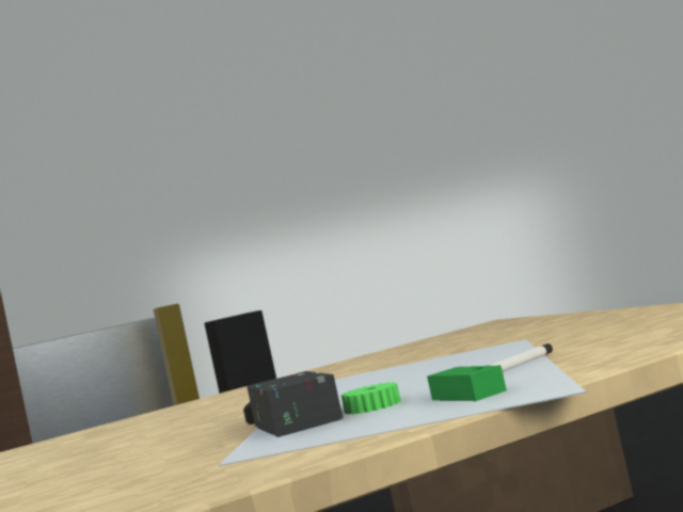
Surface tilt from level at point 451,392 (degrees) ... 90
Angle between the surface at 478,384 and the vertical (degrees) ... 1
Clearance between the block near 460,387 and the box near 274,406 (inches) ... 3.3
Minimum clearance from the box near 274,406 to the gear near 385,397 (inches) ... 0.4
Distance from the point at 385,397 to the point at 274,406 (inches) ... 4.3
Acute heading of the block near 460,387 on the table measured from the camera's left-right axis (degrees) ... 59
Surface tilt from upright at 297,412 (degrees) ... 0
